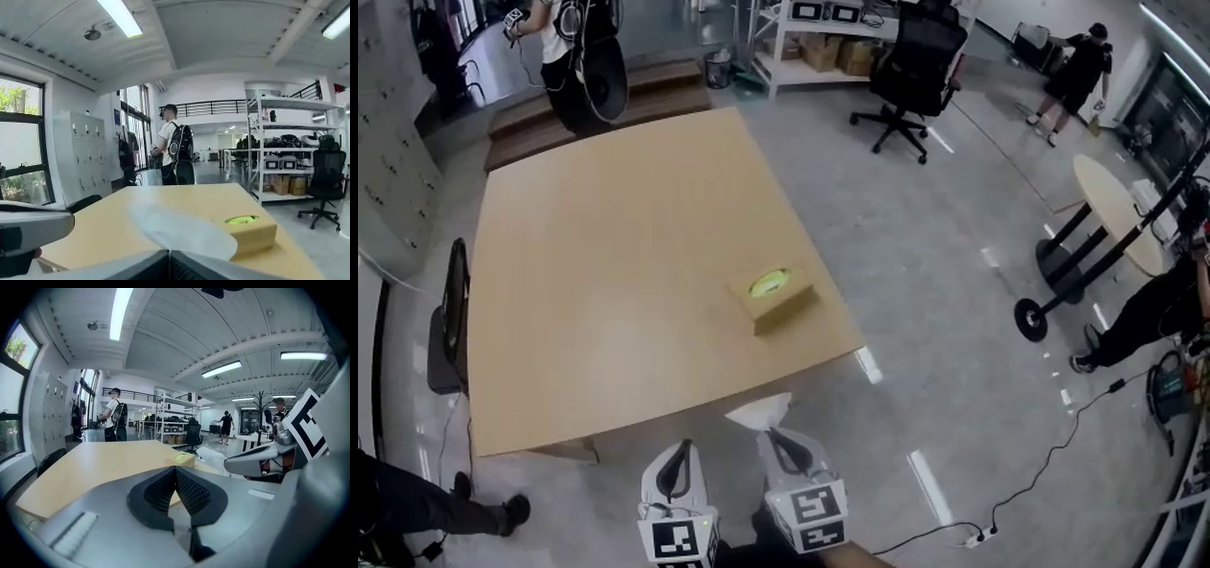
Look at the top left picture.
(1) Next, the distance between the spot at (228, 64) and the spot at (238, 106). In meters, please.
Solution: 2.889 m
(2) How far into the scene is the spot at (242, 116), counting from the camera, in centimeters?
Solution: 517.2 cm
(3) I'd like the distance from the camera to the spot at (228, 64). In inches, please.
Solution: 108.4 in
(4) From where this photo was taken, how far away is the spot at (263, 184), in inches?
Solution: 92.8 in
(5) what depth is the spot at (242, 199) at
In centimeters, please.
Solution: 74.2 cm
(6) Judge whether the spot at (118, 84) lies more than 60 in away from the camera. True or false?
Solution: True
